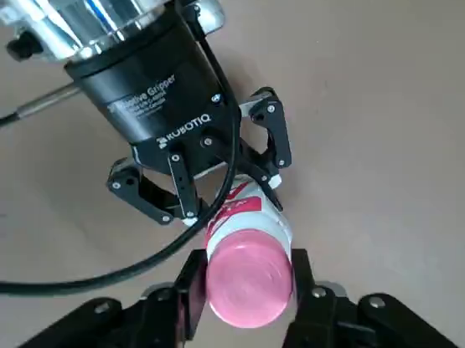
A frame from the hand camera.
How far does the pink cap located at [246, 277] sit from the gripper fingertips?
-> 0.9 in
